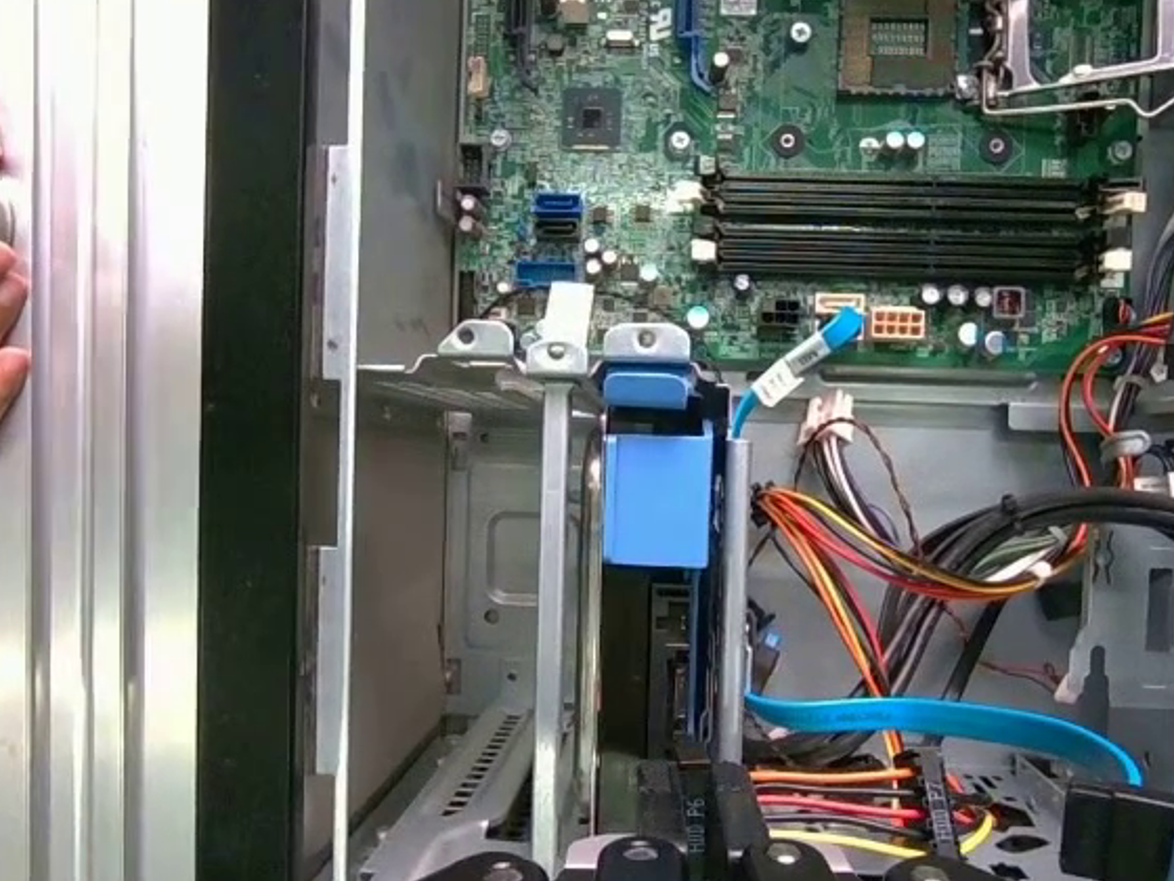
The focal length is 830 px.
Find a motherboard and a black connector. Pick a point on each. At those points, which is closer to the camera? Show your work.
Motherboard: at (757, 154), depth ≈ 29.8 cm
Black connector: at (1122, 829), depth ≈ 11.6 cm
Depths: 11.6 < 29.8
Answer: black connector
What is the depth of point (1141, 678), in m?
0.256
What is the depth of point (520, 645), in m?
0.320
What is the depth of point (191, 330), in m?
0.329
